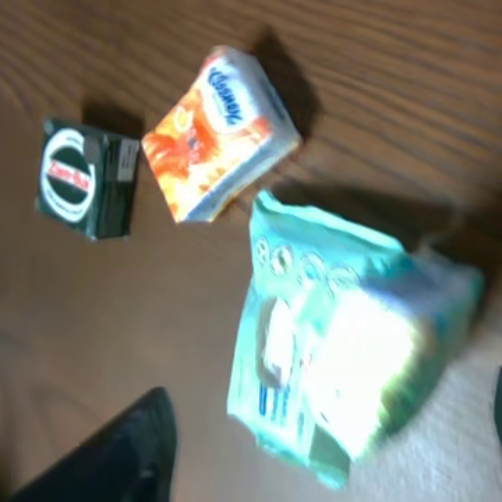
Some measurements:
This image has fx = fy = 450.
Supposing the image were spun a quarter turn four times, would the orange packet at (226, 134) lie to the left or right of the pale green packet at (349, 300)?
left
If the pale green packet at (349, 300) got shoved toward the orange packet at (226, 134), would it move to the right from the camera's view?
no
